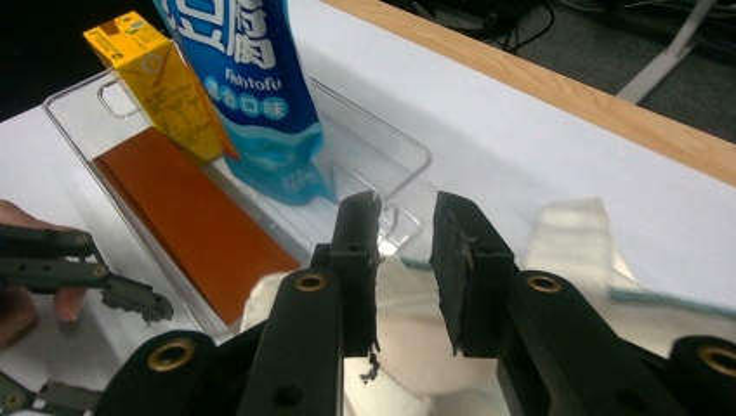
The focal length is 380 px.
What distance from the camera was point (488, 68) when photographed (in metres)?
0.430

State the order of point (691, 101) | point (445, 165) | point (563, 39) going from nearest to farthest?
point (445, 165)
point (691, 101)
point (563, 39)

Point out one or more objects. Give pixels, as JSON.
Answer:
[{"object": "clear plastic tray", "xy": [382, 148]}]

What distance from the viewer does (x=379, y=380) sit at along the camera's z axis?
17.2 centimetres

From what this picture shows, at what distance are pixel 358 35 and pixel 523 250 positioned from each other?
0.324m

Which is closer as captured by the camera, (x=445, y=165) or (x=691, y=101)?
(x=445, y=165)

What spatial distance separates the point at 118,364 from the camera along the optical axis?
0.241 m

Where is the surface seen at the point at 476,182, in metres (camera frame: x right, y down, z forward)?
(0.089, -0.020, 0.309)

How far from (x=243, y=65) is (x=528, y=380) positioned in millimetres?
194

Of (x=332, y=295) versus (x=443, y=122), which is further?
(x=443, y=122)

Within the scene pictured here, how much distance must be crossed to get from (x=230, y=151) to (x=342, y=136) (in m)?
0.106

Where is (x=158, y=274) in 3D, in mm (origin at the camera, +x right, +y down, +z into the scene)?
(-153, 49, 276)

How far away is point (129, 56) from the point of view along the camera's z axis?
0.807 ft

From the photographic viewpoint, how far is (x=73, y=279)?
0.211 meters

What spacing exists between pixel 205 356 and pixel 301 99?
181 millimetres

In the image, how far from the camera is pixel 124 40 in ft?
0.844

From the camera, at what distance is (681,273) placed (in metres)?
0.253

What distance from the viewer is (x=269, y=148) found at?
247 mm
